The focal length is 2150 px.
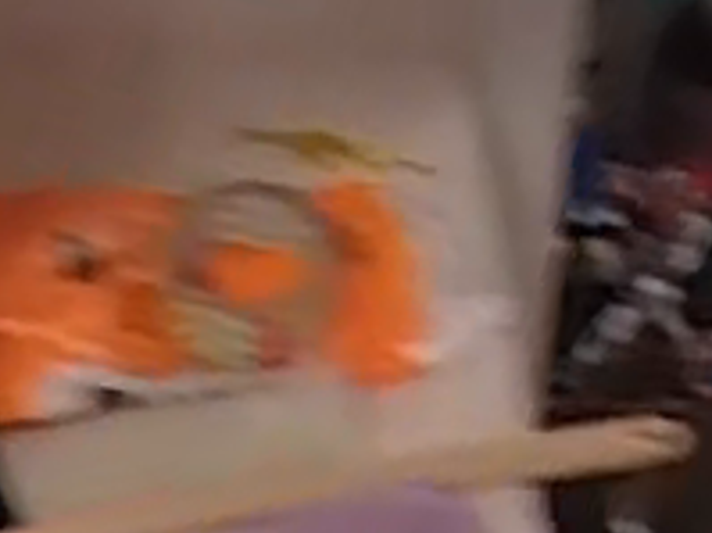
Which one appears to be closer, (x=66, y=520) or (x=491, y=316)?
(x=66, y=520)

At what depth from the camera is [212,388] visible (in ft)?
3.441

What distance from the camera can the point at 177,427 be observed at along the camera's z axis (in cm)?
102.7

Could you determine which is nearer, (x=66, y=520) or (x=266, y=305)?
(x=66, y=520)

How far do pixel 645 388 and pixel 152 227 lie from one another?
963 millimetres

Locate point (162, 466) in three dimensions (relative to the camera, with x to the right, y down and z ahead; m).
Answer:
(-0.091, 0.094, 1.008)

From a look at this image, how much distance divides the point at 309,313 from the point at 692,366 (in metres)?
0.927

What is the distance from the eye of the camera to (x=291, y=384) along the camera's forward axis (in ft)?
3.476

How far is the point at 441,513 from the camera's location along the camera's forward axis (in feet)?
3.276

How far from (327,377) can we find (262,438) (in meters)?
0.058

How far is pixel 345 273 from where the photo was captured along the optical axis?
44.29 inches

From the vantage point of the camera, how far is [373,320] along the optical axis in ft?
3.639

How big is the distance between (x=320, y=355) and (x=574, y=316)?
38.80 inches

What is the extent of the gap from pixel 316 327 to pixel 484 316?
0.096m

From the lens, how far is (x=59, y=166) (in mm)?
1498

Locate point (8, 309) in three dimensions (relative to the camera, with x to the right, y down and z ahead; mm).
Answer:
(-167, 21, 1029)

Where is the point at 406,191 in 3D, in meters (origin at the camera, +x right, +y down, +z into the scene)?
(0.027, -0.041, 1.180)

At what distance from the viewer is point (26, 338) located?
1.030 metres

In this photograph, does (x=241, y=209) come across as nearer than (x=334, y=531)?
No

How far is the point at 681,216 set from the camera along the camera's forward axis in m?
1.979

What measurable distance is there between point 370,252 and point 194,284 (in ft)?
0.343
